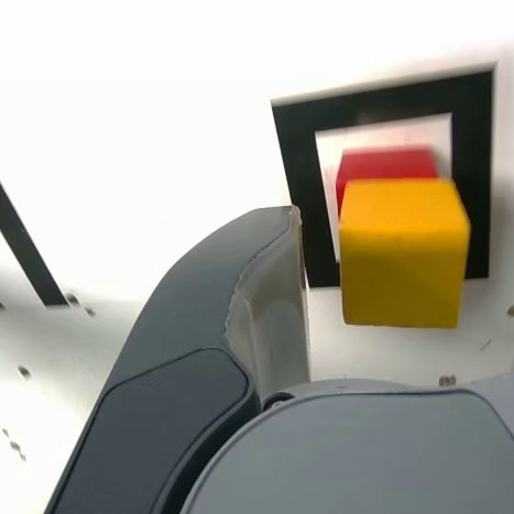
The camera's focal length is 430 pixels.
Operator: Tell me if the yellow cube near 403,253 is wider than 2 cm.
Robot: yes
Operator: So how far away from us is the red cube near 384,164 in this picture?
Robot: about 18.5 cm
